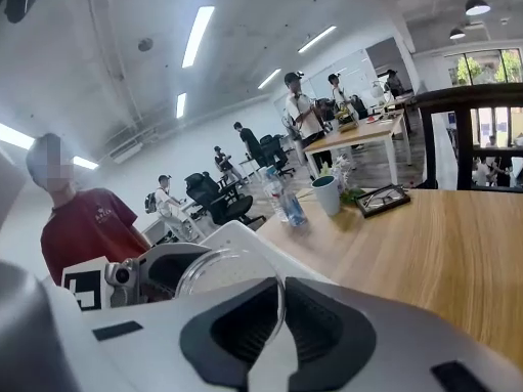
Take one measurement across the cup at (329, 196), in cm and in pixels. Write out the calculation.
Actual size ≈ 12.7 cm
Edge pixels: (321, 177), (336, 212)
Apparent size = √((336 - 321)² + (212 - 177)²) = 38 px
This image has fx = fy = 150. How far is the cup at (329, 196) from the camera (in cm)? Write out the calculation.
Distance = focal length × actual size / apparent size = 150 × 12.7 / 38 = 50.1 cm
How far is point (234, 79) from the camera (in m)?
4.181
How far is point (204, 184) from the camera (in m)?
2.078
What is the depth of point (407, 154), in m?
1.656
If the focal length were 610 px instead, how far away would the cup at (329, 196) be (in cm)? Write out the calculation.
Distance = focal length × actual size / apparent size = 610 × 12.7 / 38 = 203.9 cm
